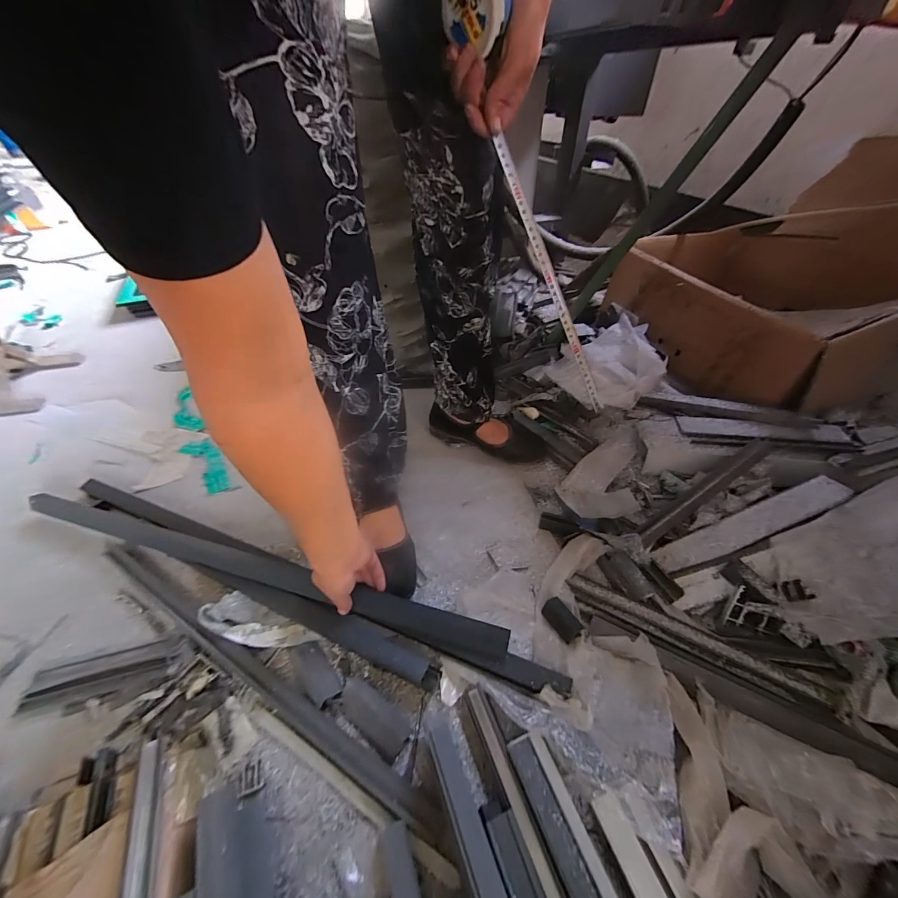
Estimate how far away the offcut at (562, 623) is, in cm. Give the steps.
Edges: (546, 600), (578, 638)
Actual span ≈ 6.9 cm
Apparent span = √((578 − 546)² + (638 − 600)²) = 50 px
Focal length ≈ 380 px
Depth = focal length × actual span / apparent span = 380 × 6.9 / 50 = 52.4 cm
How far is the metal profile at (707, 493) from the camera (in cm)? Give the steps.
Edges: (641, 540), (768, 440)
Actual span ≈ 26.3 cm
Apparent span = √((768 − 641)² + (540 − 440)²) = 162 px
Depth = focal length × actual span / apparent span = 380 × 26.3 / 162 = 61.7 cm
